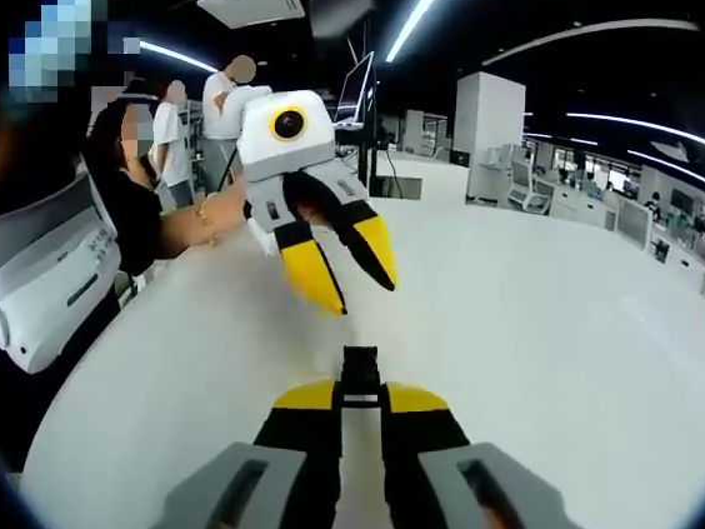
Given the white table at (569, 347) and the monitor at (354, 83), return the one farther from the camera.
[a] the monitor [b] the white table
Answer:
a
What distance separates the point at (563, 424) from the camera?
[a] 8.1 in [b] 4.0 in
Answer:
b
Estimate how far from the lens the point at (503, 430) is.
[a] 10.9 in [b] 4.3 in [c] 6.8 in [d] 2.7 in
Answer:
b
